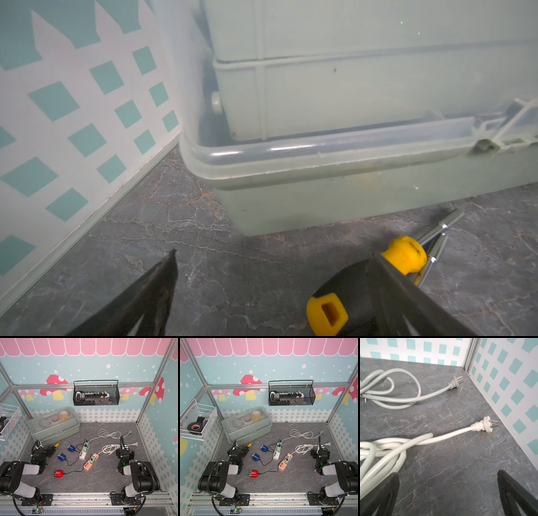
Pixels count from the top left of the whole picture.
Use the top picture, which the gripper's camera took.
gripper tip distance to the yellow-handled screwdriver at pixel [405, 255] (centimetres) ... 12
